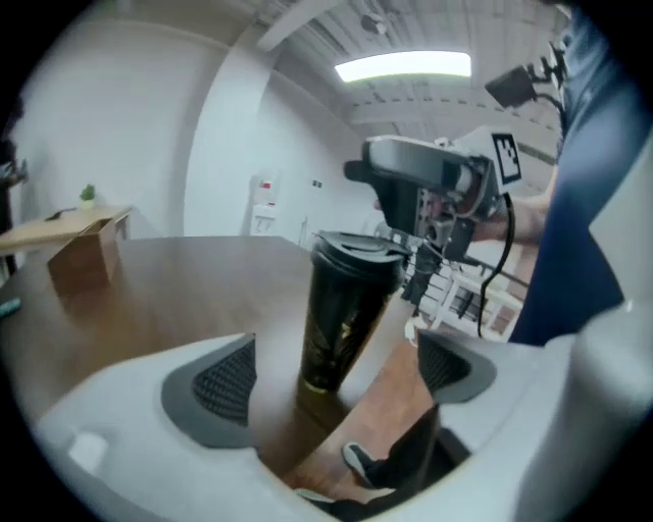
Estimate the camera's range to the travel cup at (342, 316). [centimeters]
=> around 11.6 cm
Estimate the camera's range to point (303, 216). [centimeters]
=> around 225.3 cm
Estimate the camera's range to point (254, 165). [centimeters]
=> around 147.2 cm
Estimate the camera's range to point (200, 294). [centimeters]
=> around 26.0 cm
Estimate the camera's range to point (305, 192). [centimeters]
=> around 210.8 cm
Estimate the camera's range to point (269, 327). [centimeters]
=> around 24.6 cm
